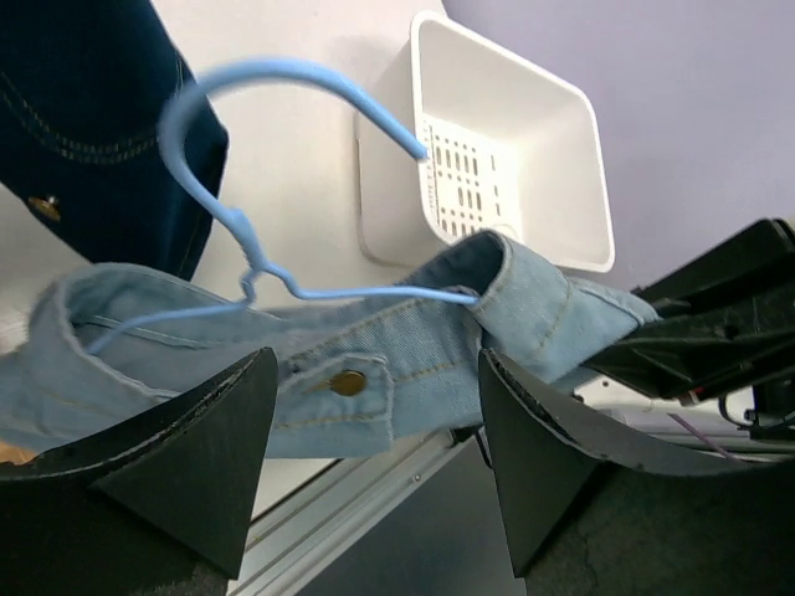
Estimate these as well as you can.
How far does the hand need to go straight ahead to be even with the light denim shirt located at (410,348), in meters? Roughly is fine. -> 0.05
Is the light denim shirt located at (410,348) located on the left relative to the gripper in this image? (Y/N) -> N
